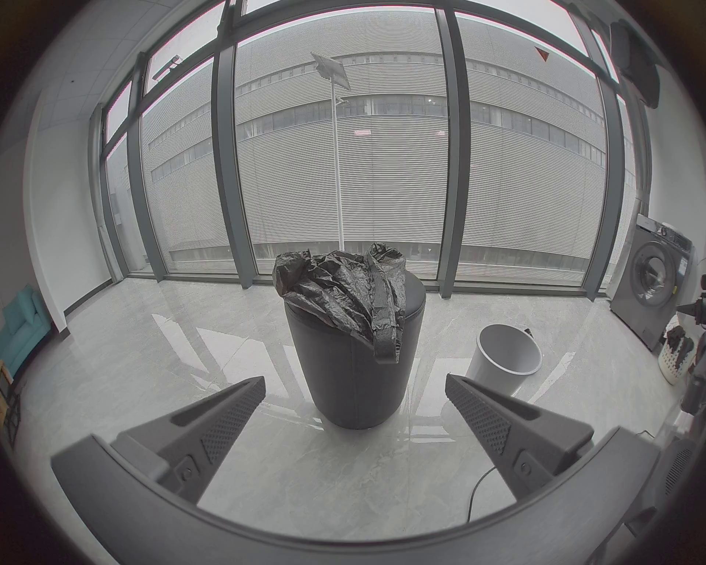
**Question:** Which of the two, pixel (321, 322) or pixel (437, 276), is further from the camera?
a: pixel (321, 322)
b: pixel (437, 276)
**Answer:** b

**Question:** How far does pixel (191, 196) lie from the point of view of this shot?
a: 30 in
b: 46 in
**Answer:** b

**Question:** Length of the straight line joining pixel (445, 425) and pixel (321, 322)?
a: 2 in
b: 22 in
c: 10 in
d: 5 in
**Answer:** b

